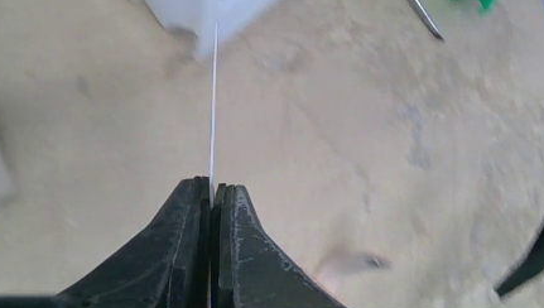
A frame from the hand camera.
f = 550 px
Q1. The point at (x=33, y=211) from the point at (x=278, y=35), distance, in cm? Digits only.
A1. 20.9

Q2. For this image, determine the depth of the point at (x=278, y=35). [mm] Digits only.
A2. 393

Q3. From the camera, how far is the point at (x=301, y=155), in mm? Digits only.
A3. 392

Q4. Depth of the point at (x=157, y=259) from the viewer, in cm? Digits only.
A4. 9.0

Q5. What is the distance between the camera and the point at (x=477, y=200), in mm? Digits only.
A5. 534

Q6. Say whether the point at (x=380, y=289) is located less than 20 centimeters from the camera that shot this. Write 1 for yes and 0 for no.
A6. 0

